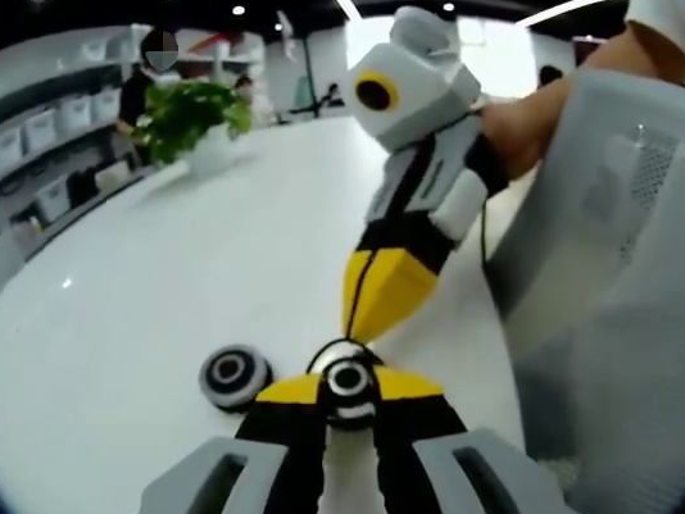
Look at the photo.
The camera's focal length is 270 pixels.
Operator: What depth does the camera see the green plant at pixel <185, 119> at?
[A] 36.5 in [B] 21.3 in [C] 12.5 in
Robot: B
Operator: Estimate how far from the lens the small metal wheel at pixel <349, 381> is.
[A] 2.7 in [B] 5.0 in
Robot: B
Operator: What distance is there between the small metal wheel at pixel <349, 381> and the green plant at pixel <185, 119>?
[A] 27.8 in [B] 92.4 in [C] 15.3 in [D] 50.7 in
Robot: A
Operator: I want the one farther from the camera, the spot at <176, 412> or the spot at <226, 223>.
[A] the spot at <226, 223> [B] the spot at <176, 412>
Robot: A
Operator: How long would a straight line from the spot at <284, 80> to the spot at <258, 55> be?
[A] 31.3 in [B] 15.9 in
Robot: A
